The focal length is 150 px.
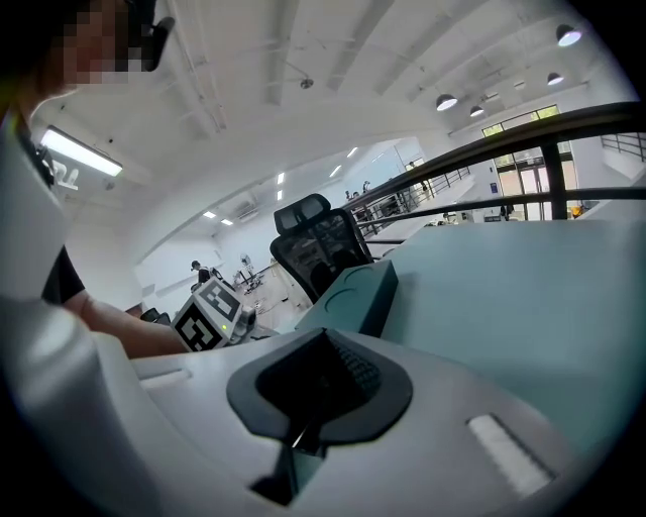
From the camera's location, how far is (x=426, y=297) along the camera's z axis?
0.950 ft

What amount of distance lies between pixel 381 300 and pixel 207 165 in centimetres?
343.5

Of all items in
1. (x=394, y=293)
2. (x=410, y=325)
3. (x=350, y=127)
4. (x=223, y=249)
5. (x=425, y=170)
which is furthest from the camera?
(x=223, y=249)

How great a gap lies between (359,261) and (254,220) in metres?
5.33

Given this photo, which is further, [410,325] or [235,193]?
[235,193]

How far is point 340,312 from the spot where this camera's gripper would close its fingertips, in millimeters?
185

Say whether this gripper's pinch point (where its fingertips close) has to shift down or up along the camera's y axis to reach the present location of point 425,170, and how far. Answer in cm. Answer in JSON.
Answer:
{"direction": "up", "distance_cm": 43.4}

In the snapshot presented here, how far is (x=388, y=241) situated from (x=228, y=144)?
321.6 cm

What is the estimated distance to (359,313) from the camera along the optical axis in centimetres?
24.9

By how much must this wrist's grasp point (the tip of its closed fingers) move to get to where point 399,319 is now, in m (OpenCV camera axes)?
(0.154, 0.077, 0.171)

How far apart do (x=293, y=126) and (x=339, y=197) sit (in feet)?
9.87

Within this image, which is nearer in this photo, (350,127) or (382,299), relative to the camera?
(382,299)

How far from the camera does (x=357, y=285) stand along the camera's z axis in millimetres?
344

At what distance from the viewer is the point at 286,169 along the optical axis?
2.64 metres

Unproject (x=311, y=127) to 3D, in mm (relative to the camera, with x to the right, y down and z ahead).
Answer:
(-309, -2667, 2638)

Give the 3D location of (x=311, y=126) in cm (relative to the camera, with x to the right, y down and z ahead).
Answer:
(-31.0, -269.4, 263.5)

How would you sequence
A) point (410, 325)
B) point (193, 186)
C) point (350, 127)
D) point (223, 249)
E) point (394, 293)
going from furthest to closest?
1. point (223, 249)
2. point (350, 127)
3. point (193, 186)
4. point (394, 293)
5. point (410, 325)

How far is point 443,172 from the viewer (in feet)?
1.64

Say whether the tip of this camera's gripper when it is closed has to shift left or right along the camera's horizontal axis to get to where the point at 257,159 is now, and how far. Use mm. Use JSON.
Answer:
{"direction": "left", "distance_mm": 1266}

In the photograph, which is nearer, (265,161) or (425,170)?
(425,170)

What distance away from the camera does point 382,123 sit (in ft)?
10.23

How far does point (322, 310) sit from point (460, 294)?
11.30 inches

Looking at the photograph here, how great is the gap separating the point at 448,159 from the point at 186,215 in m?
3.52

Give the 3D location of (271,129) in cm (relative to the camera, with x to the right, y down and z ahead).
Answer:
(-108.4, -246.9, 240.5)

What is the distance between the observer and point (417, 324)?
0.24 meters

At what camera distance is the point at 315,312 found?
323mm

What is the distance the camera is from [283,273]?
2.46 m
